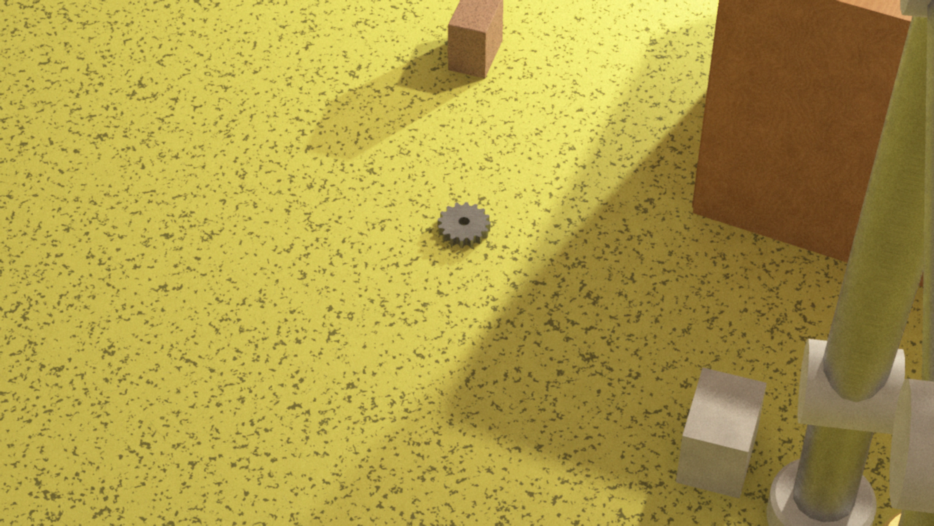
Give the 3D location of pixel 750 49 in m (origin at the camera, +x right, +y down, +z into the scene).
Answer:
(0.252, -0.190, 1.751)

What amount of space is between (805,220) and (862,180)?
8.6cm

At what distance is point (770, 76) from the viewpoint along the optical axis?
1.764m

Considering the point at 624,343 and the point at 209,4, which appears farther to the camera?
the point at 209,4

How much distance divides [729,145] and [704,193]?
0.076m

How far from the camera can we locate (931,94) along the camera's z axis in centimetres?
109.6

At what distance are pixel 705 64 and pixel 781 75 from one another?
319 mm

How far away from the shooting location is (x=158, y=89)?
2.045 m

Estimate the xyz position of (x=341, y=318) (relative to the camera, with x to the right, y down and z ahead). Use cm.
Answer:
(-11.7, 5.2, 184.1)

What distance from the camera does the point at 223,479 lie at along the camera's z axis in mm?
1719

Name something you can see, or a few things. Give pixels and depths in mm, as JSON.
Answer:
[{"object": "gear", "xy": [467, 231], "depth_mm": 1899}, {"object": "box", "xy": [475, 36], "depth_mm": 2017}]

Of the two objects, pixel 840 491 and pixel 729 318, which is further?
pixel 729 318

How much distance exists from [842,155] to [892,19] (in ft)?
0.561

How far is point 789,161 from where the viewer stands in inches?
71.93

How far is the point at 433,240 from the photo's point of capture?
6.253 feet

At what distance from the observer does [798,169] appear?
1829 mm

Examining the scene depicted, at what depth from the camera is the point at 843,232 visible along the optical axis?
186.3 centimetres

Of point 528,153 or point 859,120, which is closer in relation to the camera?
point 859,120
